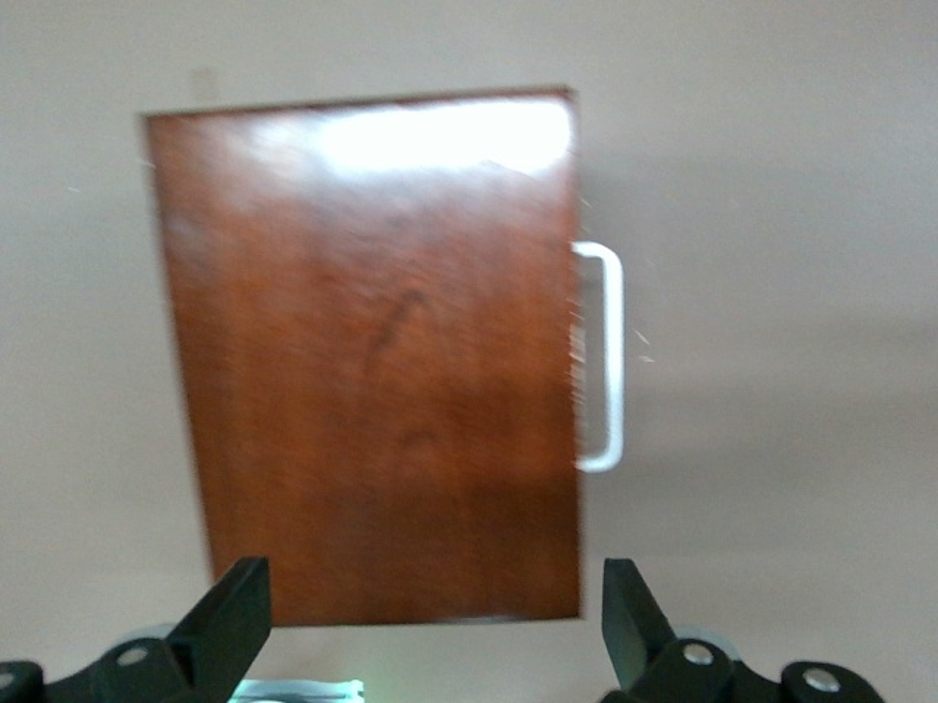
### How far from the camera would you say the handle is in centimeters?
58.5 cm

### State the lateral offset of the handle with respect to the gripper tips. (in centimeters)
13.7 cm to the right

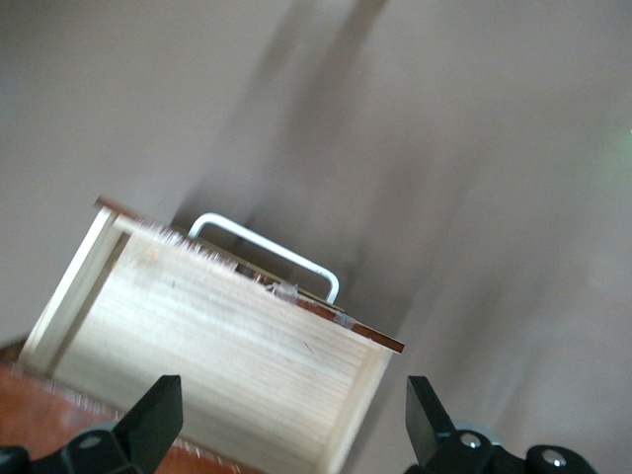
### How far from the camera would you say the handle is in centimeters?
54.6 cm

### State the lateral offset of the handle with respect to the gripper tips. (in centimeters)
2.6 cm to the right

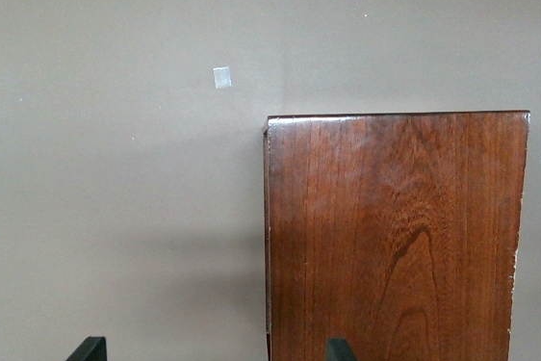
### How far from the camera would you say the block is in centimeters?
37.6 cm

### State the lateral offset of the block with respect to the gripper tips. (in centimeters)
16.4 cm to the right

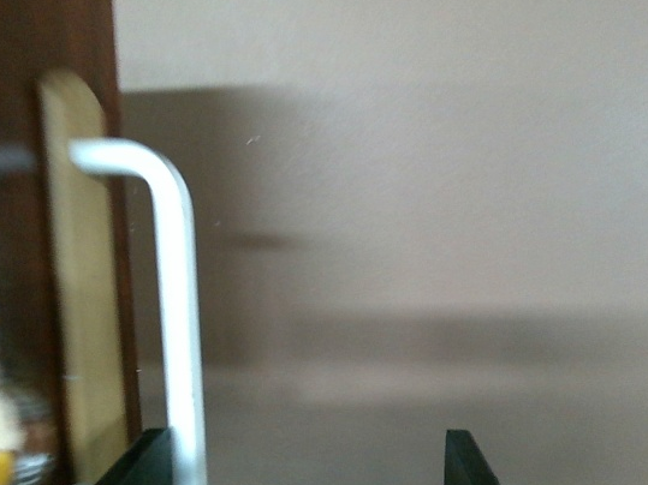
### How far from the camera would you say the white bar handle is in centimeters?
14.4 cm

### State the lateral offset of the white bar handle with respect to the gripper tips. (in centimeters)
6.5 cm to the left

